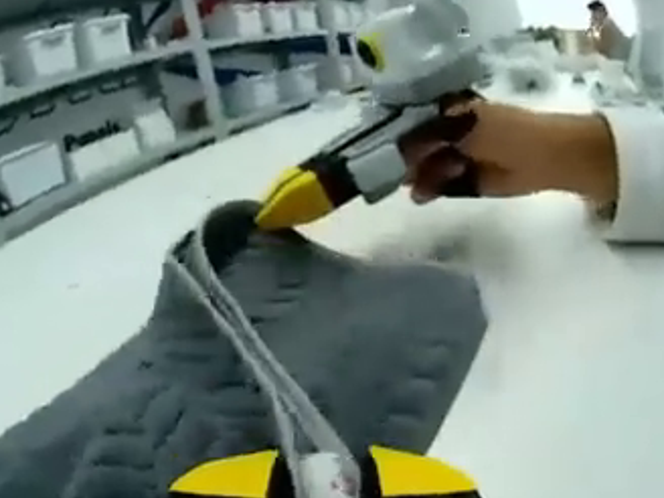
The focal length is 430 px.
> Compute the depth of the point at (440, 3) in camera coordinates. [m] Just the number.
0.234
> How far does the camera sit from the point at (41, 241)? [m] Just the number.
0.688
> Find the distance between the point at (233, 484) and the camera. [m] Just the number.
0.088
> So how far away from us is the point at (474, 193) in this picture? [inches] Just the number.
12.0
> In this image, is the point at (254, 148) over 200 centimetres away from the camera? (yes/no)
No.
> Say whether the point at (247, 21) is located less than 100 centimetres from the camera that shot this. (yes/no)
No.
